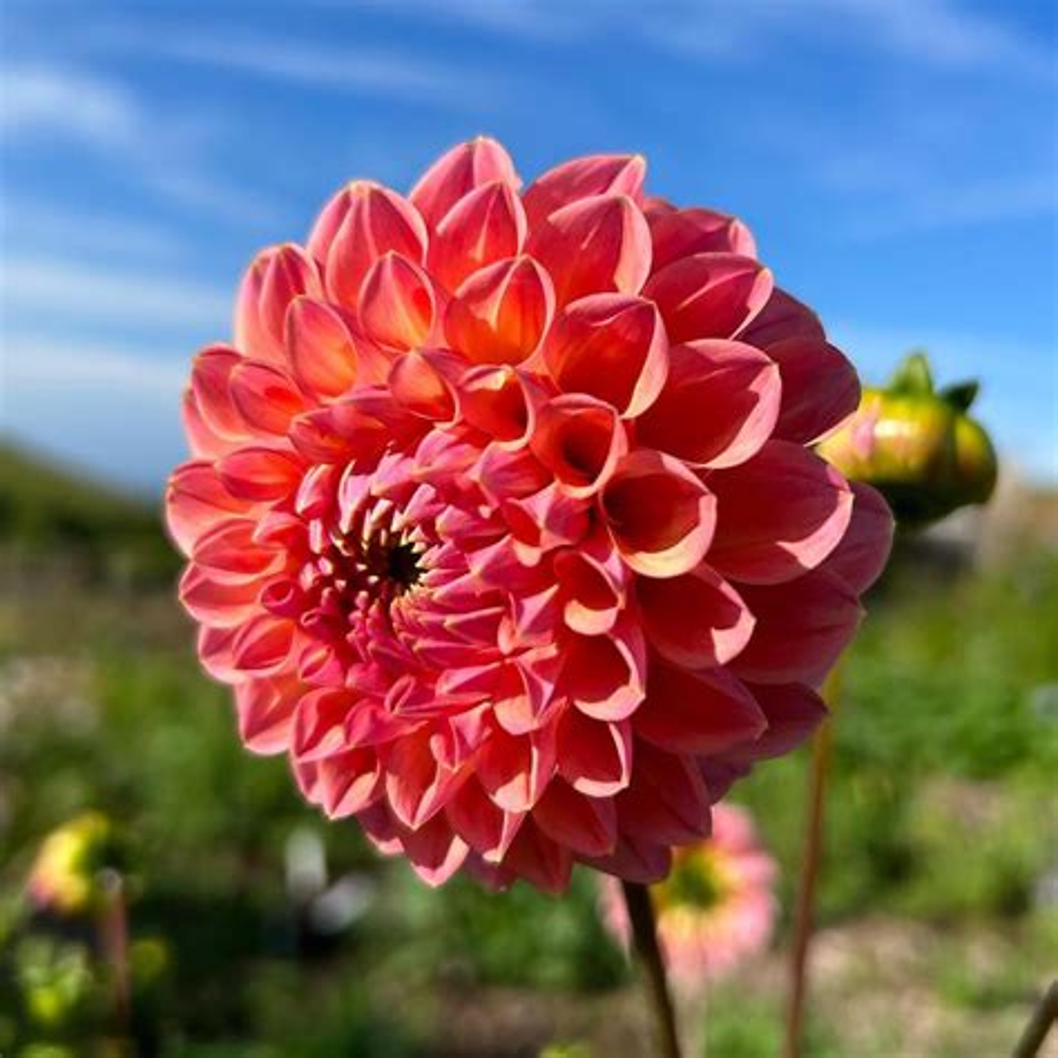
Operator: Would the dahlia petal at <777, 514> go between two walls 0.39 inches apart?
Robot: no
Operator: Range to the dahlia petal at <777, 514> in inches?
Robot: 11.7
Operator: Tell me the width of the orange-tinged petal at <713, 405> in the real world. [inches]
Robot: 0.7
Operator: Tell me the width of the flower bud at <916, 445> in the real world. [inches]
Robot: 1.0
